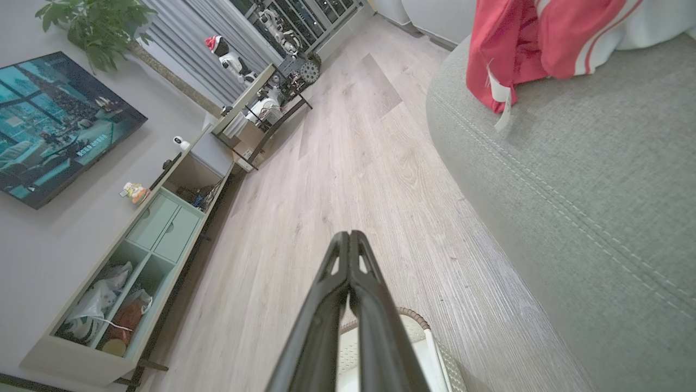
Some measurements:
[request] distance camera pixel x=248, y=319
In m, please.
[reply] About 1.00m.
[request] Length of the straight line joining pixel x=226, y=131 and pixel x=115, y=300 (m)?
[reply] About 1.34m.
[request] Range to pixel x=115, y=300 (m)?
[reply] Roughly 1.34m from the viewpoint.
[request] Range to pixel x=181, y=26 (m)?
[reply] Approximately 3.00m.
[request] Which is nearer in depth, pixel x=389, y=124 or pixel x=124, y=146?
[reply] Pixel x=389, y=124 is nearer the lens.
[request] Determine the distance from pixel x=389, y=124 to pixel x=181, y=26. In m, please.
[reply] Around 3.19m.
